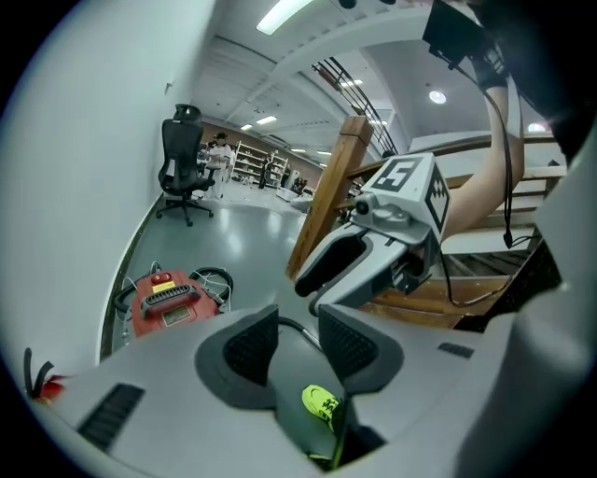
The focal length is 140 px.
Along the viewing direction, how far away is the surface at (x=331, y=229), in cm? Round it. Roughly 101 centimeters from the viewpoint.
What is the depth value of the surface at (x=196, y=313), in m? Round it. Maybe 0.26 meters.
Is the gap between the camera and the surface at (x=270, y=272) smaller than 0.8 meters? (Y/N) N
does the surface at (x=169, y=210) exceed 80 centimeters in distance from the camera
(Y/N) Y
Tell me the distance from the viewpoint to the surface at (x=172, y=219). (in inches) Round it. About 49 inches.
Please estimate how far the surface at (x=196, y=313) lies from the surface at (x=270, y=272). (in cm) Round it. Estimated: 92 centimeters.
